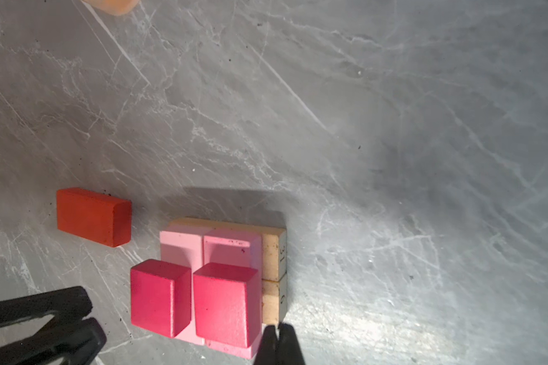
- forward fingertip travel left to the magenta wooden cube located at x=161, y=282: 0.05 m
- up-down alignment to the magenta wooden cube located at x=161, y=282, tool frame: Down 0.02 m
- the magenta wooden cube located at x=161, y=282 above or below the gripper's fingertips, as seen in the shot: Above
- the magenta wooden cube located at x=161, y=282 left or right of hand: Left
